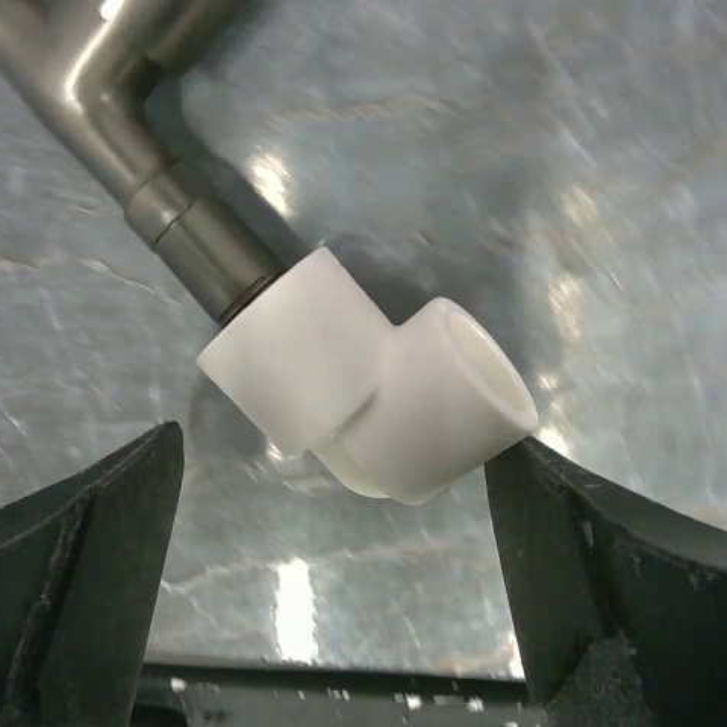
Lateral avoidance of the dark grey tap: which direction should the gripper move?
right
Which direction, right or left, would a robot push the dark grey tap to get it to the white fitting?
right
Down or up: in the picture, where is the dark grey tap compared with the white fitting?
up
